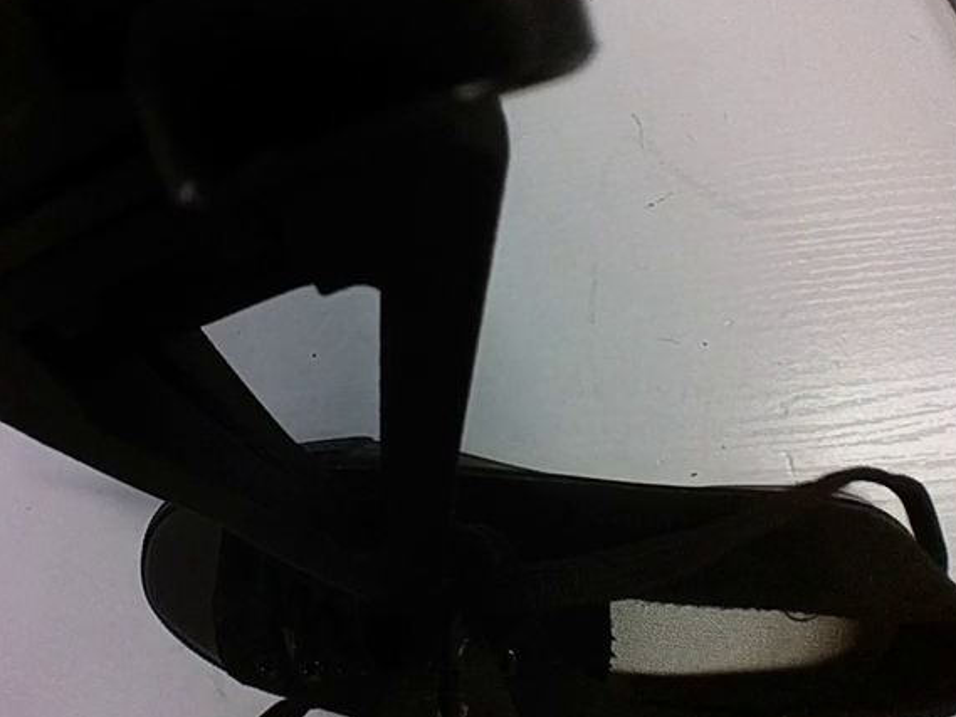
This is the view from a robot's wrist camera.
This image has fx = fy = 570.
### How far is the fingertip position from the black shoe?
Something like 1.4 in.

